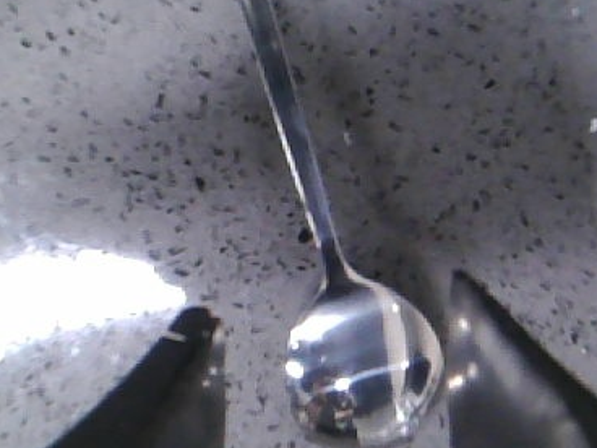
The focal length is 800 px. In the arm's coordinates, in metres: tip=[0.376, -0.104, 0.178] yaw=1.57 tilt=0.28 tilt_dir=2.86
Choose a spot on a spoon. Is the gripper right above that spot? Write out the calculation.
Spoon: at (365, 356)
Spot straight below the gripper: (319, 254)
Gap right in the image ≈ 0.010 m
Gap up in the image ≈ -0.026 m
Image right, in the arm's axes = (cos(yaw), sin(yaw)) = (cos(1.57), sin(1.57)) = (0.001, 1.000)
Image up, in the arm's axes = (-sin(yaw), cos(yaw)) = (-1.000, 0.001)
Move = gap right × image right + gap up × image up = 0.010 × (0.001, 1.000) + (-0.026) × (-1.000, 0.001) = (0.026, 0.010) m
New position = tip + move = (0.376, -0.104) + (0.026, 0.010) = (0.402, -0.094) m
Distance to move = √(0.026² + 0.010²) = 0.028 m
Lined up (within 0.02 m)? 0.028 ≥ 0.02, so no
